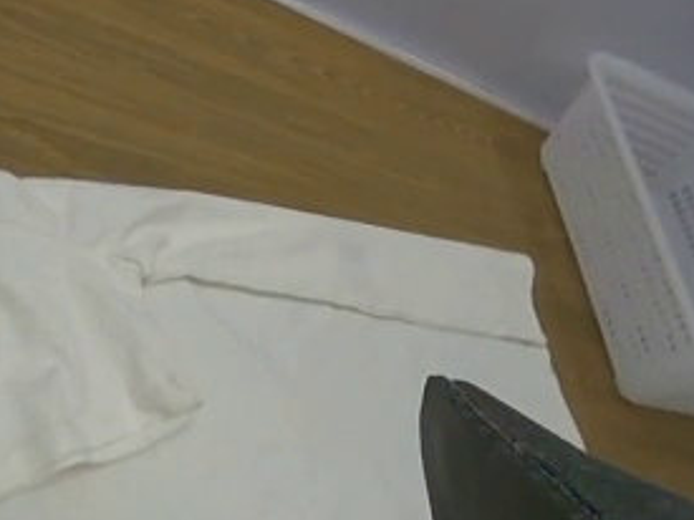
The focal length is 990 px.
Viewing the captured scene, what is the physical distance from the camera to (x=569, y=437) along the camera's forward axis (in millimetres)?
797

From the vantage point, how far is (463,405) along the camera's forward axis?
0.135 meters

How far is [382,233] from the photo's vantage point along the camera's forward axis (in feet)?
2.522

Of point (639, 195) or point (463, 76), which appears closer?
point (639, 195)

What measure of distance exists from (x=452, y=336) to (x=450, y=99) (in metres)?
0.277

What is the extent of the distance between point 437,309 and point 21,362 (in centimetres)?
35.6

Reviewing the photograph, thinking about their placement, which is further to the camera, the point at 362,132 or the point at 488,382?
the point at 362,132

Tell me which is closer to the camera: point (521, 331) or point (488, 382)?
point (488, 382)

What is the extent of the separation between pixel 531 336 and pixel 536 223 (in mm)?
144

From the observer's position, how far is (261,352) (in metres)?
0.626

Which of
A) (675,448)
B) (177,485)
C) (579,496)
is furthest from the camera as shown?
(675,448)

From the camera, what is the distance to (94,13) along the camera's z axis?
26.98 inches

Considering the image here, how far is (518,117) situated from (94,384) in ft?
2.010

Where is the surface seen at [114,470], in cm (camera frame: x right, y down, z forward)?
(-12.4, 11.3, 51.3)

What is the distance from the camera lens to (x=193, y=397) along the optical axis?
1.798 ft

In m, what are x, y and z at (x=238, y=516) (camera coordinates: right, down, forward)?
(-0.062, 0.145, 0.552)

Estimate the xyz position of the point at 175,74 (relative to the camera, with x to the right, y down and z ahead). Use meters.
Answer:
(-0.125, -0.134, 0.711)

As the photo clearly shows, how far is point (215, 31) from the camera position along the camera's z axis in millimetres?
767

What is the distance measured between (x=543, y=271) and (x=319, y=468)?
0.362 metres

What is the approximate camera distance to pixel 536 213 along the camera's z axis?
941mm

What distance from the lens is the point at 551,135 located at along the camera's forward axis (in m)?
0.985

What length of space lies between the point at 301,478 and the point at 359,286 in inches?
6.67

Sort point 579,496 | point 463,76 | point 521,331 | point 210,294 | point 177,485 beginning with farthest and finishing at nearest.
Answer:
point 463,76 > point 521,331 > point 210,294 > point 177,485 > point 579,496
